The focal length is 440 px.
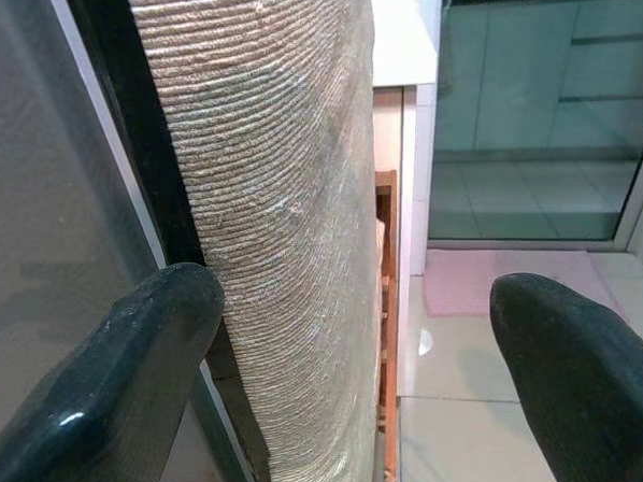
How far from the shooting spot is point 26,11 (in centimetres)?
7.6

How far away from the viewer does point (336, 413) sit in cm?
16.7

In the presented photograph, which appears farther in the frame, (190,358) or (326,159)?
(326,159)

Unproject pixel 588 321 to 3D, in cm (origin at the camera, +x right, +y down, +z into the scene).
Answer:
(4.4, 1.3, 7.2)

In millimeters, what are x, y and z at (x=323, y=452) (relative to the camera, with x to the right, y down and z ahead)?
(1, 82, 169)

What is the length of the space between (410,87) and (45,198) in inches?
22.15

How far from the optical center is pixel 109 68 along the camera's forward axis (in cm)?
8.1

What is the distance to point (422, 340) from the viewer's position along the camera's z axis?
3.763 feet

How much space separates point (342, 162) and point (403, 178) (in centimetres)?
52.6

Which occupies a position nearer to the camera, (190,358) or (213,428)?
(190,358)

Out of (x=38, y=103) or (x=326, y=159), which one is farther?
(x=326, y=159)

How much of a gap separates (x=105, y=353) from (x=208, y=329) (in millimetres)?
36

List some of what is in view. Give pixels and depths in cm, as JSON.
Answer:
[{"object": "beige woven cloth", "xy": [284, 202], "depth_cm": 10.3}]

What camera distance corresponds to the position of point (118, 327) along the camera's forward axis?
0.067 meters

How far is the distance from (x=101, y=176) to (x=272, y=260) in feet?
0.141

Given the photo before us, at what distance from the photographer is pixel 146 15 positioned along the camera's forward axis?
77 mm

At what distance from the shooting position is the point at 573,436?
0.228 feet

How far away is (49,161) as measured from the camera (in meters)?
0.093
